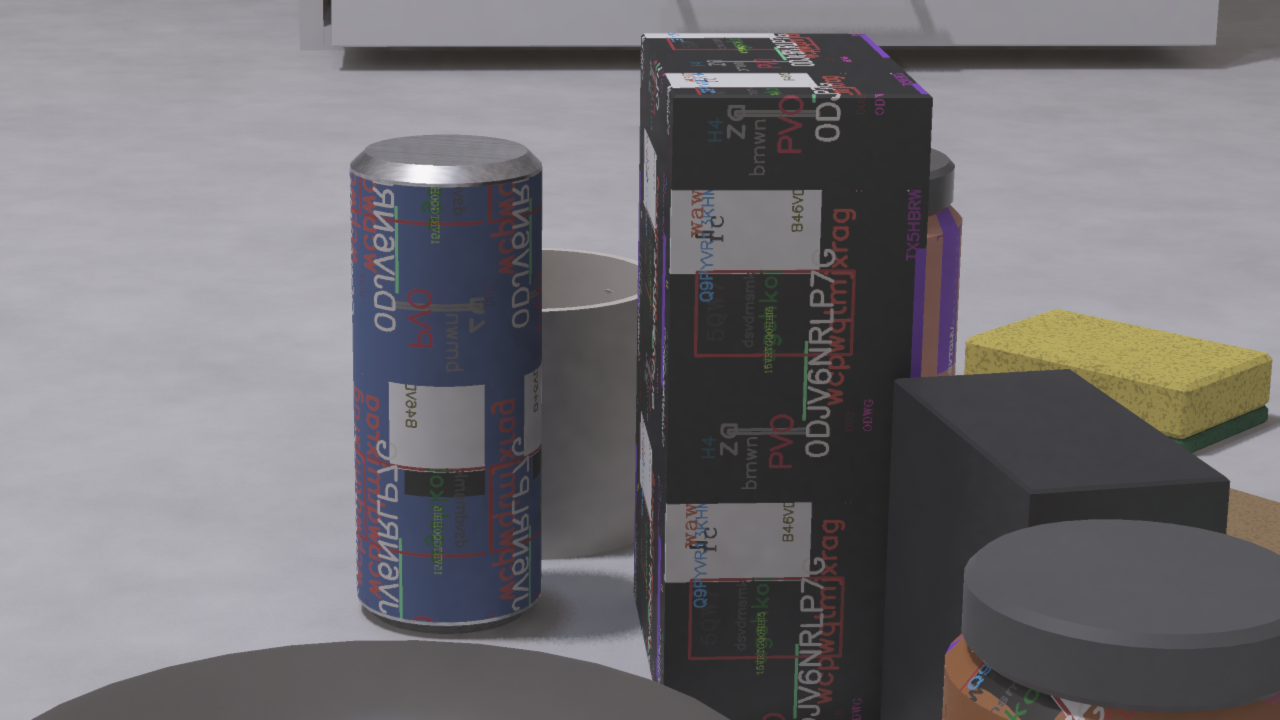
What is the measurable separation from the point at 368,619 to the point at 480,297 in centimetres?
10.4

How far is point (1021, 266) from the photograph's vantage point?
1174mm

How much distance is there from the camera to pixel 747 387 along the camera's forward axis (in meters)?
0.651

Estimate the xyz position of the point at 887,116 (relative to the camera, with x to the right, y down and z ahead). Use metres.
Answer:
(0.060, -0.059, 0.636)

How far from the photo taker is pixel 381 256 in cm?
71.1

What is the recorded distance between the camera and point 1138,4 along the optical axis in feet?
5.536

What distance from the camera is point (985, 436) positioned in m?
0.598

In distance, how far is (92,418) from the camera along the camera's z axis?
3.061ft

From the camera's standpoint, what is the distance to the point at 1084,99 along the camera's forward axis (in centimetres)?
159.5

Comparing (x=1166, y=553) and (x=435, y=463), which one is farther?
(x=435, y=463)

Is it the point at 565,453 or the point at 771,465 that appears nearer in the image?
the point at 771,465

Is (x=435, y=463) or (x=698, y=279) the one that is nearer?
(x=698, y=279)

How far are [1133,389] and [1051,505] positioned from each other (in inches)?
14.17

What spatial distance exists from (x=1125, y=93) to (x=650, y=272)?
0.975 meters

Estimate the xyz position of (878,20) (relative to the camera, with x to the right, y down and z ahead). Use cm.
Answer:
(15.2, -21.7, 167.5)

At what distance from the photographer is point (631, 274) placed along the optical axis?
838mm

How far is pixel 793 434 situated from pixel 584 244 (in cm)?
55.7

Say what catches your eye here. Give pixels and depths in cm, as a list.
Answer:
- sponge (1139, 371): 91.5 cm
